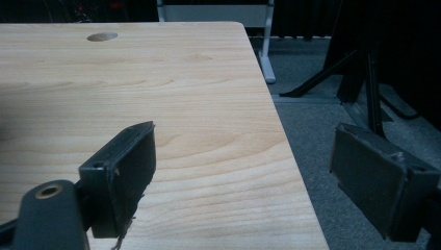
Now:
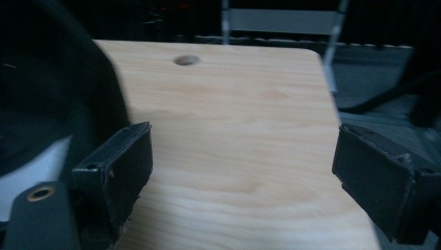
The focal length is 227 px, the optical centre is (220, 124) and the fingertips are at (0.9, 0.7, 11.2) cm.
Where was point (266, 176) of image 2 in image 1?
[184, 128]
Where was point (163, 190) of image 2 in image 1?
[54, 159]
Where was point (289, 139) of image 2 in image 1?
[211, 93]
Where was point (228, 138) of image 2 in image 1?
[142, 99]
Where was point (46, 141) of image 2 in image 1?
out of view
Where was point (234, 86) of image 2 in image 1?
[154, 55]
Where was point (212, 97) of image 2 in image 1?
[128, 65]
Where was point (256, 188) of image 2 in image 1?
[171, 141]
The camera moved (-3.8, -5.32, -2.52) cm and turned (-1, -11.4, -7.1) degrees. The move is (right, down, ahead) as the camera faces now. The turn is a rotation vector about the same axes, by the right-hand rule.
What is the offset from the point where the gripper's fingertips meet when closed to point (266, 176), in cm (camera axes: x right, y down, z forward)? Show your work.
Match in image 1: (184, 128)
Lens distortion: small
Corrected for the turn = (184, 128) rotated by (1, 11.4, 7.1) degrees = (229, 122)
Parallax in y = 122 - 176 = -54 px
Pixels from centre = 122 - 124 = -2 px
Depth = (focal length * move down - pixels from centre * move ahead) / parallax = (227 * (-5.32) - (-2) * (-2.52)) / (-54) = (-1207.64 - 5.04) / (-54) = -1212.68 / (-54) = 22.5 cm
Right of the camera = (x - centre x) * depth / focal length = (266 - 220) * 22.5 / 227 = 4.6 cm
Down from the camera = (y - centre y) * depth / focal length = (176 - 124) * 22.5 / 227 = 5.2 cm
Offset = (right, down, depth) - fingertips = (4.6, 5.2, 22.5) - (0.9, 0.7, 11.2) = (3.7, 4.5, 11.3) cm
Between the fingers? no
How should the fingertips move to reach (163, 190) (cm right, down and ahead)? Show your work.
Match in image 1: (54, 159)
Lens distortion: small
Corrected for the turn = (54, 159) rotated by (1, 11.4, 7.1) degrees = (113, 135)
Parallax in y = 135 - 190 = -55 px
Pixels from centre = 135 - 124 = 11 px
Depth = (focal length * move down - pixels from centre * move ahead) / parallax = (227 * (-5.32) - 11 * (-2.52)) / (-55) = (-1207.64 - (-27.72)) / (-55) = -1179.92 / (-55) = 21.5 cm
Right of the camera = (x - centre x) * depth / focal length = (163 - 220) * 21.5 / 227 = -5.4 cm
Down from the camera = (y - centre y) * depth / focal length = (190 - 124) * 21.5 / 227 = 6.3 cm
Offset = (right, down, depth) - fingertips = (-5.4, 6.3, 21.5) - (0.9, 0.7, 11.2) = (-6.3, 5.6, 10.3) cm
Between the fingers? no
